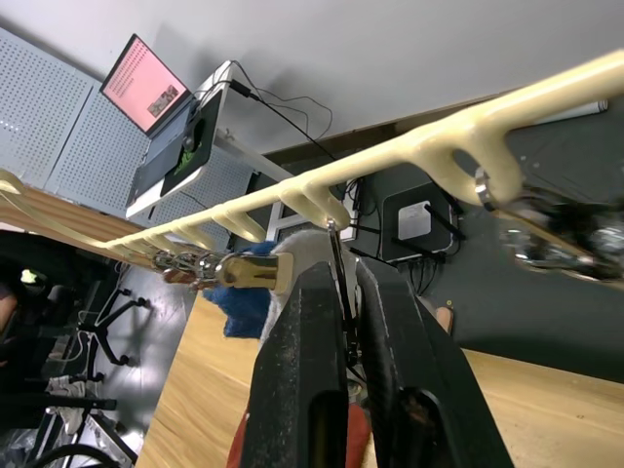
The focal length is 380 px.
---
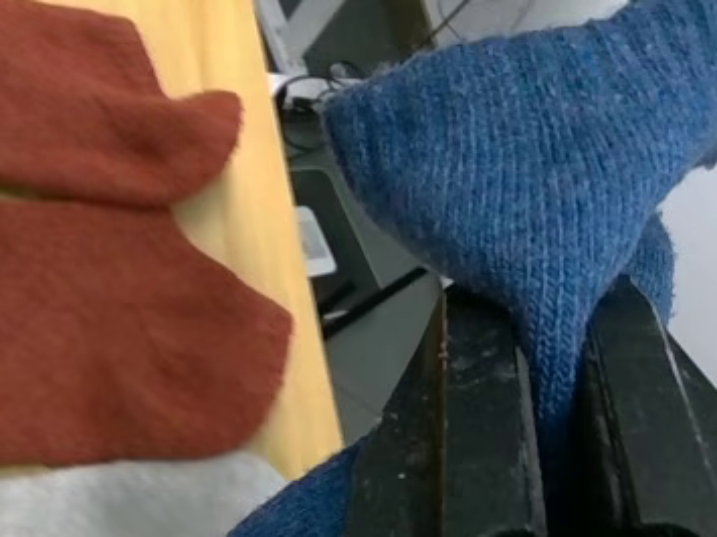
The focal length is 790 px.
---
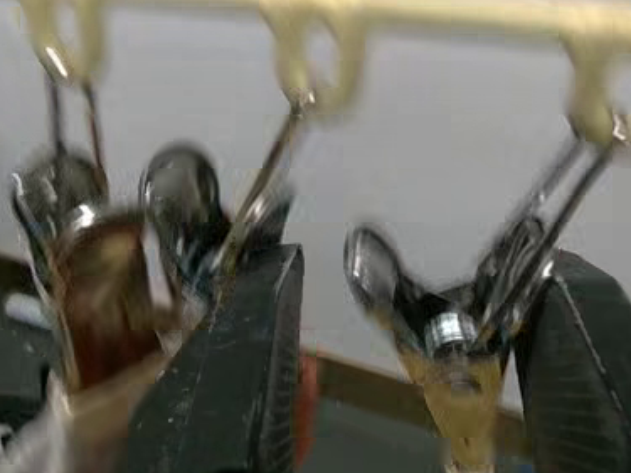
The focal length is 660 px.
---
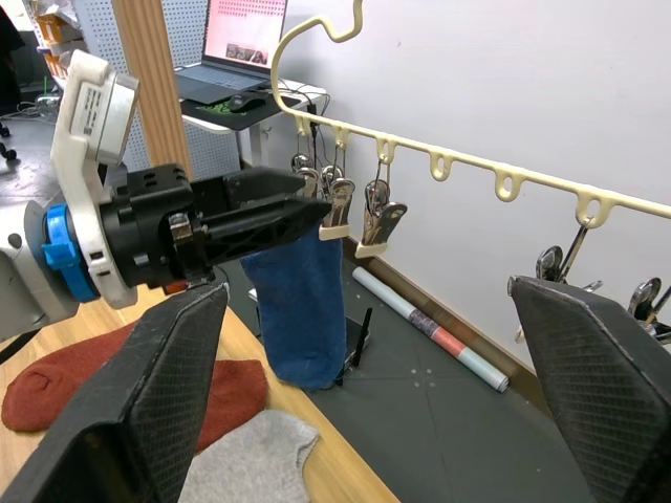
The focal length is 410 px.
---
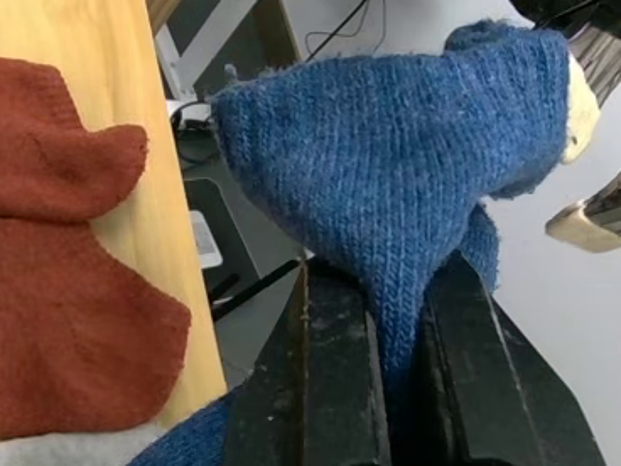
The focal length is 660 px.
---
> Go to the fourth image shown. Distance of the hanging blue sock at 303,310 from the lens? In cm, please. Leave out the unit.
34.1
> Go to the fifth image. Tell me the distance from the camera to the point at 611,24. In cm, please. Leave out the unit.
12.4
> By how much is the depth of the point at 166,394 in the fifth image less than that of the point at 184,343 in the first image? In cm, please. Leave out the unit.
34.8
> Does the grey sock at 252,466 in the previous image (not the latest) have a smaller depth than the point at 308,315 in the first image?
No.
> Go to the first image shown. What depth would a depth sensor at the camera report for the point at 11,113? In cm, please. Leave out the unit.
141.2
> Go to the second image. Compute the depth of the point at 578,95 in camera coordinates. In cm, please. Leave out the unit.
8.6
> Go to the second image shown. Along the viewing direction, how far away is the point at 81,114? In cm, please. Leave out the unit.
29.2
